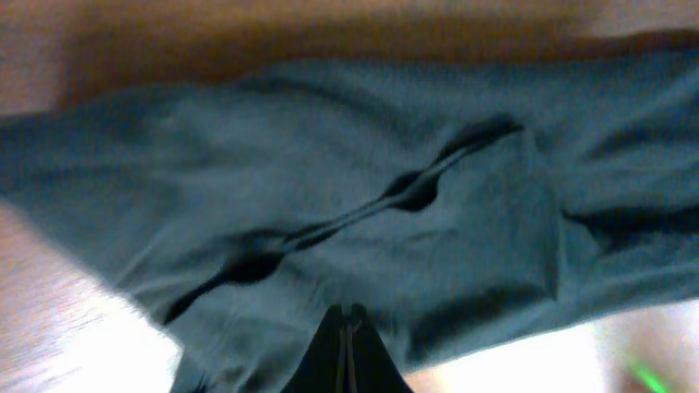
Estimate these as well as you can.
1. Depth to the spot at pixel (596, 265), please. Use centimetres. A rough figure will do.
20 centimetres
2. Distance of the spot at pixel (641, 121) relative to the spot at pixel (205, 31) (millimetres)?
207 millimetres
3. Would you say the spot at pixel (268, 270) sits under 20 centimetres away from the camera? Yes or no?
Yes
